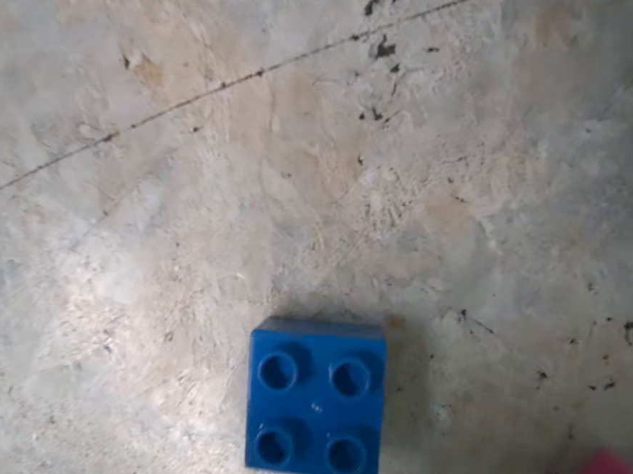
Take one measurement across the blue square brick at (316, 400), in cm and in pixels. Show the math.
True size ≈ 3.1 cm
Edge pixels: (248, 395), (384, 405)
Size in the image = √((384 − 248)² + (405 − 395)²) = 136 px
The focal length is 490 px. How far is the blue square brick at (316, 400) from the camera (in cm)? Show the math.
Depth = focal length × true size ÷ size in the image = 490 × 3.1 ÷ 136 = 11.2 cm
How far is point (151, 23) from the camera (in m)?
0.132
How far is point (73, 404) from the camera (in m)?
0.141
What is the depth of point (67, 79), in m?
0.136
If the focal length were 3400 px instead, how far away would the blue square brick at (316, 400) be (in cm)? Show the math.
Depth = focal length × true size ÷ size in the image = 3400 × 3.1 ÷ 136 = 77.5 cm
